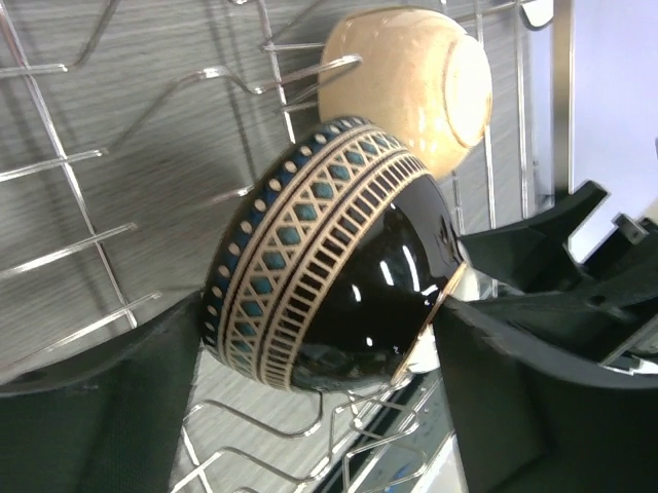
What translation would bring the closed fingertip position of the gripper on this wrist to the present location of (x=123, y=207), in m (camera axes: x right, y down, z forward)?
(-0.089, -0.037, 0.031)

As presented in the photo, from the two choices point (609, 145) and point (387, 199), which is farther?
point (609, 145)

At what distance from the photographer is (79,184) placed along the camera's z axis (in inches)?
6.56

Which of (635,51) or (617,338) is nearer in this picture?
(617,338)

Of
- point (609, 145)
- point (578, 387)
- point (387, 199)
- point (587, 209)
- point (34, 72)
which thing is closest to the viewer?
point (578, 387)

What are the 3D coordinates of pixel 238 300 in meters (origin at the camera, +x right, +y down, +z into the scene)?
(-0.025, 0.014, 0.112)

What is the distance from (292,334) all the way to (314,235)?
2.8 centimetres

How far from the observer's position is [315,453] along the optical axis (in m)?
0.298

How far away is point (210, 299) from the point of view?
0.392ft

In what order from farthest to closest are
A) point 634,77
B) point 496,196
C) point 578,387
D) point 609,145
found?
point 609,145 → point 634,77 → point 496,196 → point 578,387

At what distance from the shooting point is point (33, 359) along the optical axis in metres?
0.160

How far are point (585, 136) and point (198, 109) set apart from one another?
2.079 feet

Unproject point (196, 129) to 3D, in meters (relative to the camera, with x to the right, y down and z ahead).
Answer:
(-0.067, -0.060, 0.203)

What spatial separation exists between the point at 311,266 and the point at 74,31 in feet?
0.473

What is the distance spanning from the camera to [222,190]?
8.58 inches

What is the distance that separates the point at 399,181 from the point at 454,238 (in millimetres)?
31

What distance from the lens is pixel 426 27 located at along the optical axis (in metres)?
0.188

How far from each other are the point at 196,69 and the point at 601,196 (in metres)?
0.262

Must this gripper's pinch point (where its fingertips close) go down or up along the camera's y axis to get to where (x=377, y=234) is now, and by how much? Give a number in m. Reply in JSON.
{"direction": "up", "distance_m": 0.022}

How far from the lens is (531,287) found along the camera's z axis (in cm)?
31.1

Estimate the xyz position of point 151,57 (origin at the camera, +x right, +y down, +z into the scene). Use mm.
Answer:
(-81, -88, 183)

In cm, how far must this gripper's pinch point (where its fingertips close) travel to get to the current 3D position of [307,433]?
17.8

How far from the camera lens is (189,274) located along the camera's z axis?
0.682ft

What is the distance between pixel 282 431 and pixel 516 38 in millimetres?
535

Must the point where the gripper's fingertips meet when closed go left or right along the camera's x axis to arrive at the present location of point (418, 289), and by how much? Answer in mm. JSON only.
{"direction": "right", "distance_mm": 29}

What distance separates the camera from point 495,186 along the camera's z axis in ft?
1.664

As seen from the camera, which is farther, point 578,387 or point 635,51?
point 635,51
